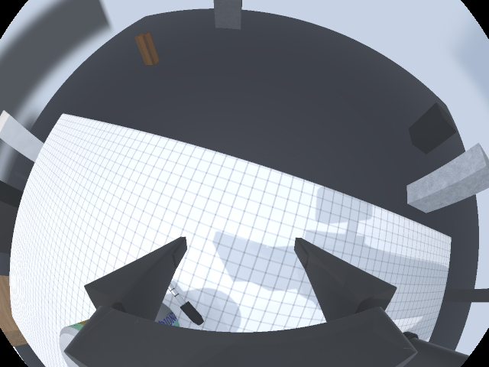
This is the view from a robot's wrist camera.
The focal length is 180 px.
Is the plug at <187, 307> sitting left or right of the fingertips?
left
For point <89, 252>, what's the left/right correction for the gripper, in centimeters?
21.3 centimeters to the left
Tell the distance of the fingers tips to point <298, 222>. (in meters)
around 0.081 meters
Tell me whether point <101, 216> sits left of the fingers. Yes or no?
yes
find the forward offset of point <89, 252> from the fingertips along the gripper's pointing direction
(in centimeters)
around 1.8 centimeters
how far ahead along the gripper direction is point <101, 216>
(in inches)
around 1.7 inches
